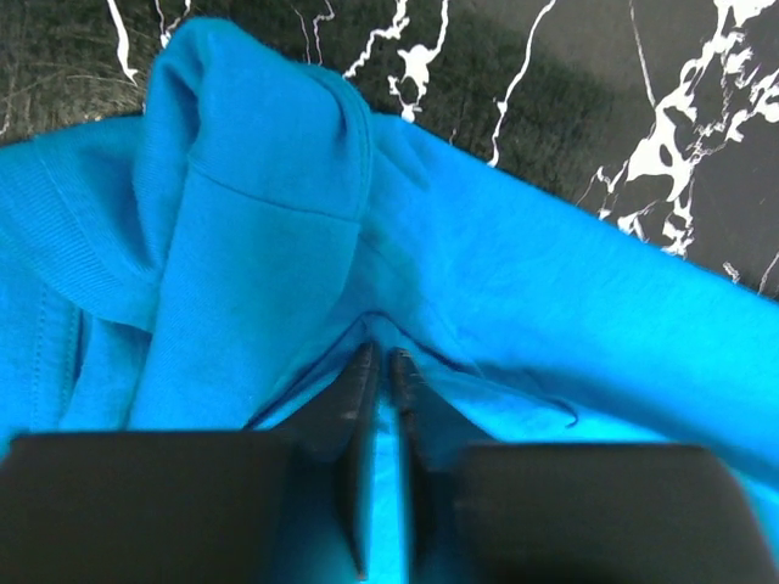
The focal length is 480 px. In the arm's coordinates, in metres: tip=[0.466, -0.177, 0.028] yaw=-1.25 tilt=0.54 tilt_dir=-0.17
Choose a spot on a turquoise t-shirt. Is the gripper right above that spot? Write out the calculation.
Turquoise t-shirt: at (207, 248)
Where the gripper would land: (385, 358)
Offset right in the image: about -0.045 m
Offset up in the image: about 0.045 m
Image right, in the arm's axes = (cos(yaw), sin(yaw)) = (cos(-1.25), sin(-1.25)) = (0.315, -0.949)
Image up, in the arm's axes = (-sin(yaw), cos(yaw)) = (0.949, 0.315)
Move = offset right * image right + offset up * image up = -0.045 * (0.315, -0.949) + 0.045 * (0.949, 0.315) = (0.029, 0.057) m
Target = tip + move = (0.466, -0.177) + (0.029, 0.057) = (0.495, -0.120) m
Distance to move = sqrt(0.029^2 + 0.057^2) = 0.064 m
Lined up (within 0.02 m)? 0.064 >= 0.02, so no
